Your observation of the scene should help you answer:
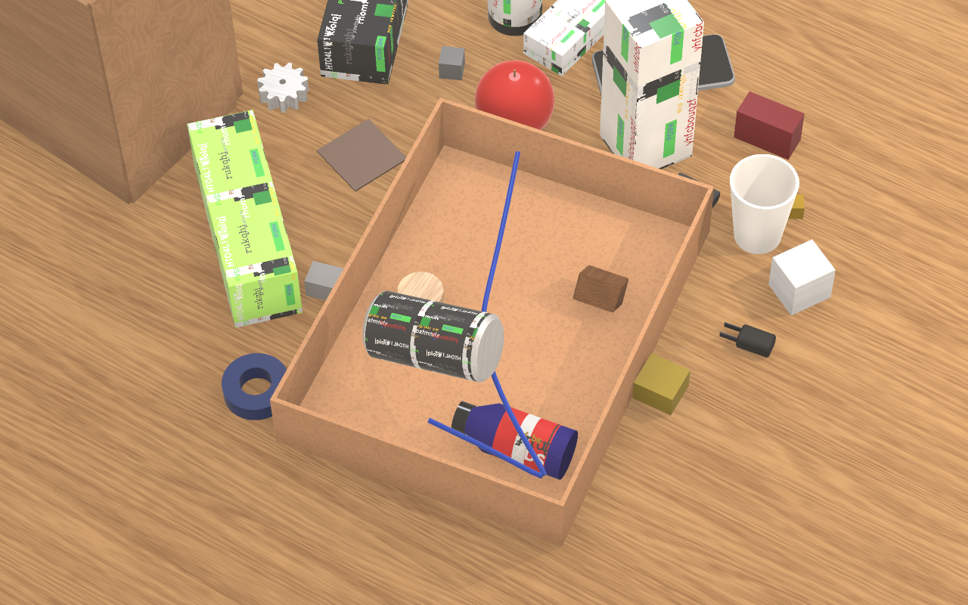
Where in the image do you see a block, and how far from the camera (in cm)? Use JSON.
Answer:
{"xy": [768, 125], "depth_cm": 260.7}

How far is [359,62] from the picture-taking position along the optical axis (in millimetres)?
2676

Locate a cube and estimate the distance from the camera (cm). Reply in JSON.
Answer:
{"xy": [451, 63], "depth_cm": 268.4}

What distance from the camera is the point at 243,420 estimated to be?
2.460 m

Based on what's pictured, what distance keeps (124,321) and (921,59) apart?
897mm

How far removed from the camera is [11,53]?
2542 mm

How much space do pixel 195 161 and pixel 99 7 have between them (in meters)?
0.253

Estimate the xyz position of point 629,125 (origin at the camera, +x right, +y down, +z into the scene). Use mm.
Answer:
(148, -179, 2559)

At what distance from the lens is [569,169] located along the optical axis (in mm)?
2591

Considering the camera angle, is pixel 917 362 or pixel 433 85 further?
pixel 433 85

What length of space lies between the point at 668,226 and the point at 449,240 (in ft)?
0.740

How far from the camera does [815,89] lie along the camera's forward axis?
2.688 metres

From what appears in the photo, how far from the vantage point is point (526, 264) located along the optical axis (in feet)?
8.396

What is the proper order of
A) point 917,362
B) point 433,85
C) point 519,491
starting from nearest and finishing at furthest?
point 519,491 < point 917,362 < point 433,85

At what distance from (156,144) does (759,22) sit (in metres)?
0.670

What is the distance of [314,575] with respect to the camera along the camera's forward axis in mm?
2362

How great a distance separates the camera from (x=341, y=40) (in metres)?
2.655

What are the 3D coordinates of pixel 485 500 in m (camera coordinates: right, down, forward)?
(0.002, 0.186, 2.366)

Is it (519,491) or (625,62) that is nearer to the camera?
(519,491)
